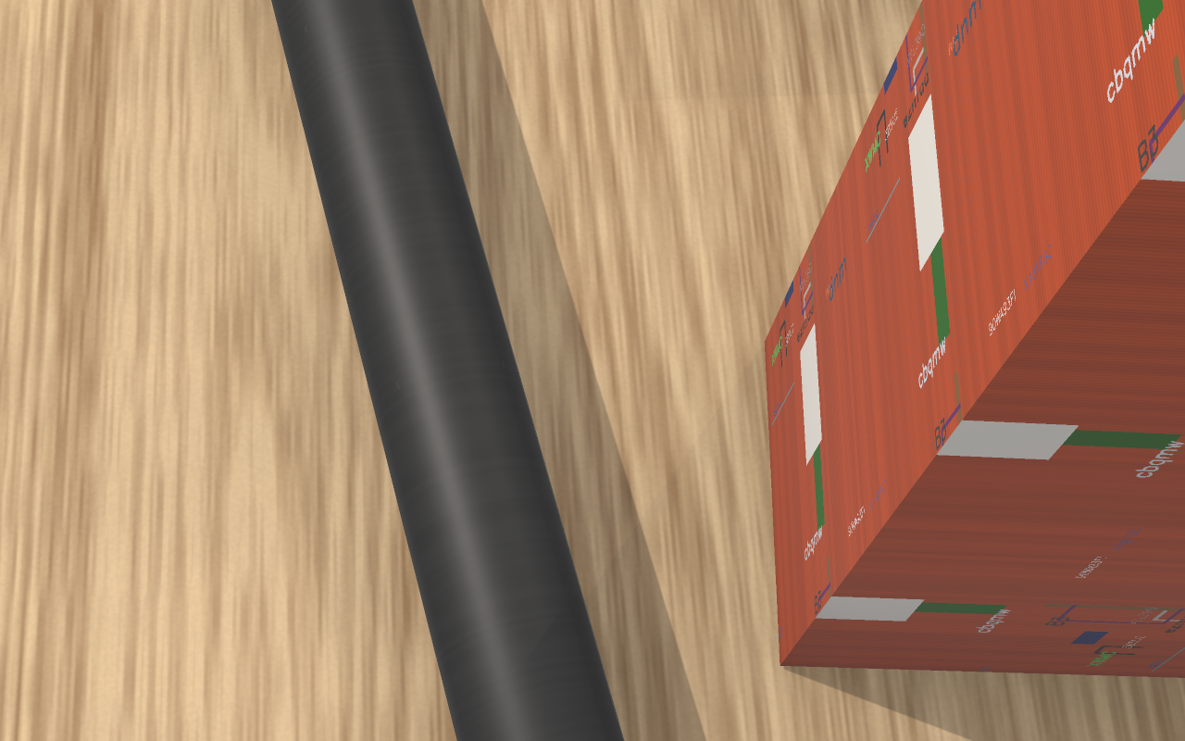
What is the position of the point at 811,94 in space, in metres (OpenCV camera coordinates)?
(0.042, -0.053, 0.363)

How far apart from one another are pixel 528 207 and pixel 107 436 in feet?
0.280

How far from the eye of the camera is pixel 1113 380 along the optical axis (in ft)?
0.691

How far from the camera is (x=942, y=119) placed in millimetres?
234

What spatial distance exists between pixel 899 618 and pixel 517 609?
0.058 metres

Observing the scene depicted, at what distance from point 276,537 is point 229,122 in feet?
0.265

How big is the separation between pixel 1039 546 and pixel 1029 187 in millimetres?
75

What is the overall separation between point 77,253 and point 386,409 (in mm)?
68

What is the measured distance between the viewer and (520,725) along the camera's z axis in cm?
27.9

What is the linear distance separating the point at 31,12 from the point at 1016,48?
0.687 feet

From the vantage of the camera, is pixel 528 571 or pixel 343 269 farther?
pixel 343 269

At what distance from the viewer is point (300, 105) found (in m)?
0.331

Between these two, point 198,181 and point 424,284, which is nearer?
point 424,284

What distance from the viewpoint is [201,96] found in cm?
34.6

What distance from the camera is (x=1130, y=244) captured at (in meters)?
0.182

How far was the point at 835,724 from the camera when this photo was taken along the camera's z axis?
1.018 ft

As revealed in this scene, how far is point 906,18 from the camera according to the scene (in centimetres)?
37.3

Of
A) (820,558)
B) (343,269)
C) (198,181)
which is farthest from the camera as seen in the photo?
(198,181)

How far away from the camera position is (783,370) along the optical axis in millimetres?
320

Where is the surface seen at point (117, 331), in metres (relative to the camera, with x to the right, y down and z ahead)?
(-0.082, -0.007, 0.325)

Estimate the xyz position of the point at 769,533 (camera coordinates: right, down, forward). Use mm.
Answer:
(30, 28, 323)

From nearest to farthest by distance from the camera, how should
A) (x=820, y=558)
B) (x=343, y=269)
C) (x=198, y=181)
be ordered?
(x=820, y=558)
(x=343, y=269)
(x=198, y=181)

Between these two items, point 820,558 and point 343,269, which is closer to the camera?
point 820,558
